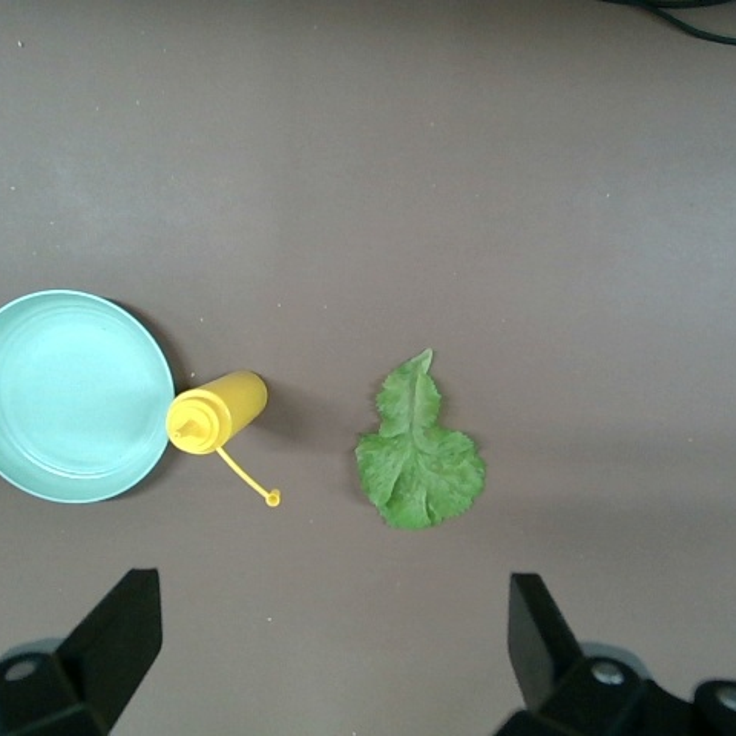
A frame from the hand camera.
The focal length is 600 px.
If the goal is clearance from the yellow squeeze bottle, is the correct sideways move for the gripper right or left?
right
Which way must the green lettuce leaf move to reach the yellow squeeze bottle, left or right?
left
